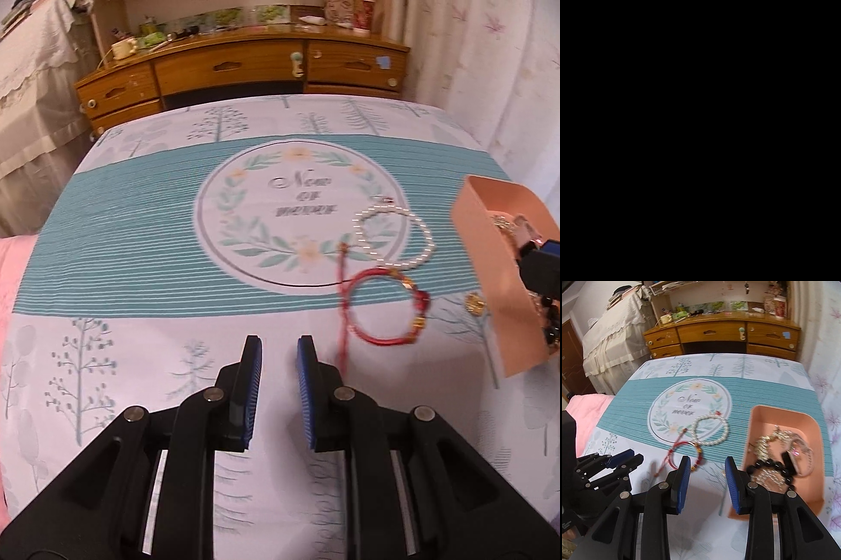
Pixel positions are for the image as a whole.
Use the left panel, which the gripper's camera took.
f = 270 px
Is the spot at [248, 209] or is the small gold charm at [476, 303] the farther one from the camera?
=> The spot at [248, 209]
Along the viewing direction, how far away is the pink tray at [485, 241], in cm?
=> 17.1 cm
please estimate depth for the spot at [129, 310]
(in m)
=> 0.185 m
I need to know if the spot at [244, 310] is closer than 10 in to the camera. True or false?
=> True
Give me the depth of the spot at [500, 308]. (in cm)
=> 15.7 cm
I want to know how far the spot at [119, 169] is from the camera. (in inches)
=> 11.3 in
